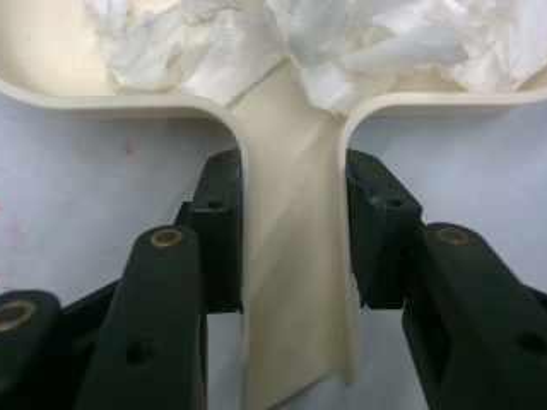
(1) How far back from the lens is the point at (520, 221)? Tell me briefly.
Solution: 4 inches, roughly.
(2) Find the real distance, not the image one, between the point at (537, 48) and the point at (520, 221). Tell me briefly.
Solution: Around 2 inches.
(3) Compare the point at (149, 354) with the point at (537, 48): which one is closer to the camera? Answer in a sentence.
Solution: Pretty sure it's the point at (149, 354).
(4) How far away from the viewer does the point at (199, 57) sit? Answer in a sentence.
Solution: It's roughly 4 inches from the lens.
